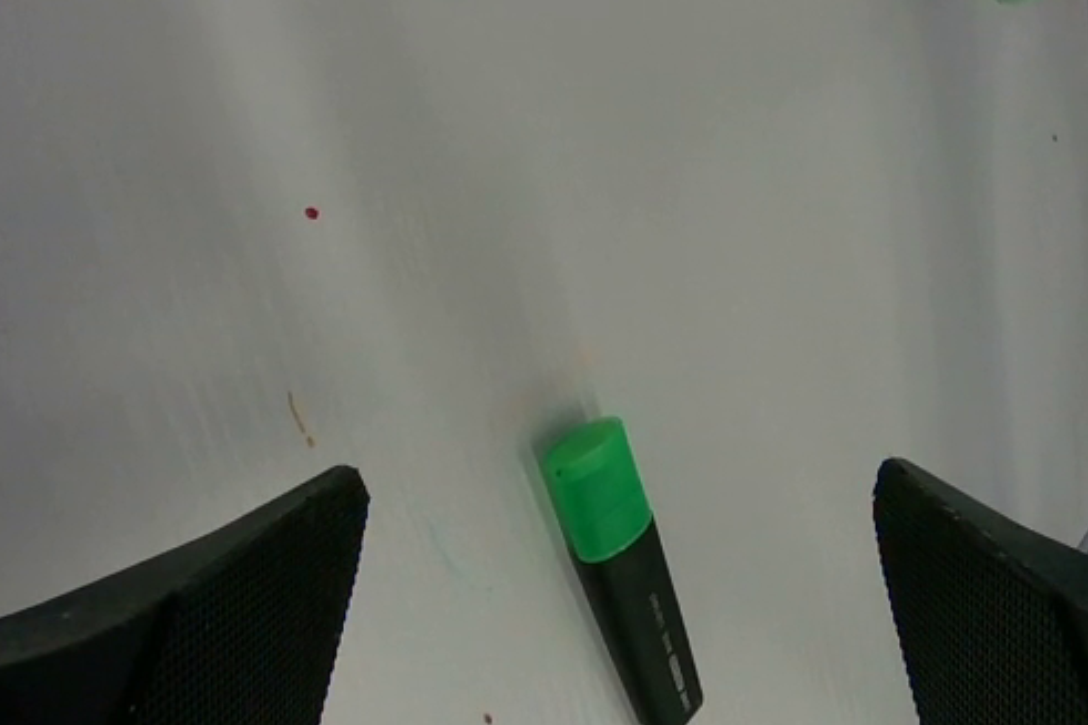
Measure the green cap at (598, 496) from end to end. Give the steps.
True size ≈ 3.6 cm
Edges: (576, 430), (617, 554)
Size in pixels = √((617 - 576)² + (554 - 430)²) = 131 px
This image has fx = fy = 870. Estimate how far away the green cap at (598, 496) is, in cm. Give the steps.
Distance from the camera = focal length × true size / size in pixels = 870 × 3.6 / 131 = 23.9 cm
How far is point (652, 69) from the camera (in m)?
0.27
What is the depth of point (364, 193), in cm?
19.8
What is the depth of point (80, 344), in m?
0.16
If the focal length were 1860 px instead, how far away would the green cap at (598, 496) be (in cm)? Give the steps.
Distance from the camera = focal length × true size / size in pixels = 1860 × 3.6 / 131 = 51.1 cm
